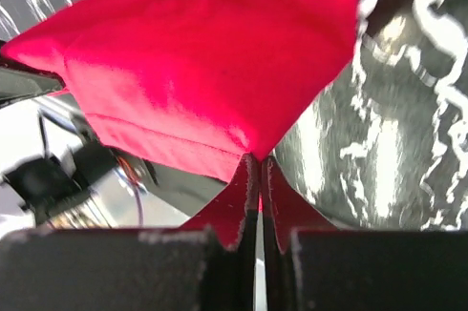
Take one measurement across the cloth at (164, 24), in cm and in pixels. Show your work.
Real size ≈ 17.9 cm
Edges: (47, 19), (354, 33)
Size in the image = √((354 − 47)² + (33 − 19)²) = 307 px
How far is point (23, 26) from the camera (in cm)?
53.2
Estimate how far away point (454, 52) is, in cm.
17.7
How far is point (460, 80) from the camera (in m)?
0.183
